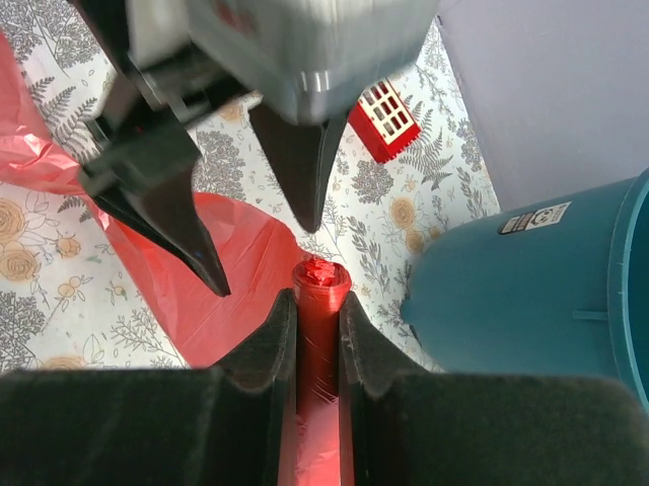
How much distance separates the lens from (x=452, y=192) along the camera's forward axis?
0.57m

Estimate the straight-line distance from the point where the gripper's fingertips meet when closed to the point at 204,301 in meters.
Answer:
0.17

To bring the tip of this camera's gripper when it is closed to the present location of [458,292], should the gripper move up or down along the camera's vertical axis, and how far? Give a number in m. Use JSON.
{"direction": "down", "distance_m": 0.027}

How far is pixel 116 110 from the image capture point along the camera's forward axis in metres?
0.14

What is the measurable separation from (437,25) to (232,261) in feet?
1.66

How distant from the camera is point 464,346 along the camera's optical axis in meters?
0.41

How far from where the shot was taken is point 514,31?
1.681 feet

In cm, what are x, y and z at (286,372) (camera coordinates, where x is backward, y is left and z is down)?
(-7.7, 0.7, 2.4)

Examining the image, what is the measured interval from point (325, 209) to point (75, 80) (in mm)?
280

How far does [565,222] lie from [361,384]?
1.069ft

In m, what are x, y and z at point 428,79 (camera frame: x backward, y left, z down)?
(-0.568, -0.149, -0.241)

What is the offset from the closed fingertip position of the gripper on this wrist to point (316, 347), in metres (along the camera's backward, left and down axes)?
(0.026, 0.001, 0.012)

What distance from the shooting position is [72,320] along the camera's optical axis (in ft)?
1.16

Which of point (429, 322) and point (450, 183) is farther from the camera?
point (450, 183)

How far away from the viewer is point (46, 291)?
34.6 cm

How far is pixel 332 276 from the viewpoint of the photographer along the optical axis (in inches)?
5.08

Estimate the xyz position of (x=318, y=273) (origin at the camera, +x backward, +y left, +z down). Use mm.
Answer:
(-129, 2, 9)

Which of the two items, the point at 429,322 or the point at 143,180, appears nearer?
the point at 143,180

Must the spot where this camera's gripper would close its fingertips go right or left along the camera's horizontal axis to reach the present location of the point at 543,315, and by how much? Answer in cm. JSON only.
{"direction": "right", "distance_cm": 17.5}

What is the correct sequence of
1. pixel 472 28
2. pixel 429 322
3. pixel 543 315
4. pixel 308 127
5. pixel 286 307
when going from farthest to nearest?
pixel 472 28, pixel 429 322, pixel 543 315, pixel 308 127, pixel 286 307

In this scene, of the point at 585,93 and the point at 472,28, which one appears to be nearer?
the point at 585,93

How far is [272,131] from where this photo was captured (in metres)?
0.20

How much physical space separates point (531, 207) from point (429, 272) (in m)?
0.13

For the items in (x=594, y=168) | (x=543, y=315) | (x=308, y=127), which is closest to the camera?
(x=308, y=127)

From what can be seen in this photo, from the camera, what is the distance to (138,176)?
0.12 m

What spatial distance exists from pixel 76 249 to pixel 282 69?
0.36m

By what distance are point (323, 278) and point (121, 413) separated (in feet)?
0.32
